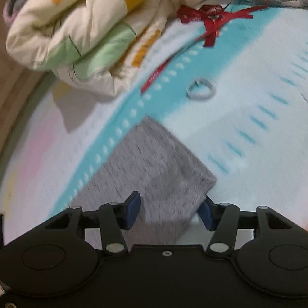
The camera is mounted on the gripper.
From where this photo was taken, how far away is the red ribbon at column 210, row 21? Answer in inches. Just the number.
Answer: 9.0
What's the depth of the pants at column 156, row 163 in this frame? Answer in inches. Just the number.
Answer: 7.0
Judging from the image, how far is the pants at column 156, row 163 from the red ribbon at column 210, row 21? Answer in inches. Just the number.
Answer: 10.3
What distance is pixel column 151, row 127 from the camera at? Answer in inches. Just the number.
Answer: 8.1
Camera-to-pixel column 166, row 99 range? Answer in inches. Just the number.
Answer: 8.7
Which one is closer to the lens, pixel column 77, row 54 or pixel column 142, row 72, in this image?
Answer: pixel column 77, row 54
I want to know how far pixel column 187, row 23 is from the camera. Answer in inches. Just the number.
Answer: 10.5
